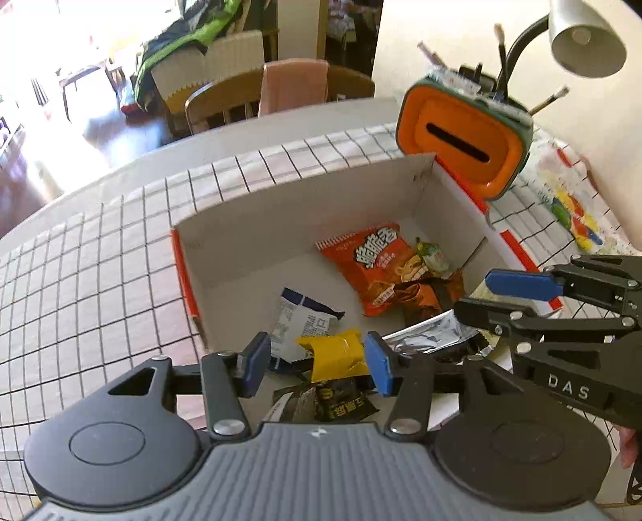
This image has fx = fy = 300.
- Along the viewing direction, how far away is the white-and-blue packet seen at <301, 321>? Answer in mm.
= 278
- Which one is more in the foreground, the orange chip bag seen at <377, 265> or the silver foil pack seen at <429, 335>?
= silver foil pack
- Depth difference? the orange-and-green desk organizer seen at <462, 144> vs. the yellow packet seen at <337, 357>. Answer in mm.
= 130
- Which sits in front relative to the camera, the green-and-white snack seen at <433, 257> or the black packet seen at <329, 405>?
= black packet
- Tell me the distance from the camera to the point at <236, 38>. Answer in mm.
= 1308
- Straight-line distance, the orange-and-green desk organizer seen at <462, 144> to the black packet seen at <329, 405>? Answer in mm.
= 359
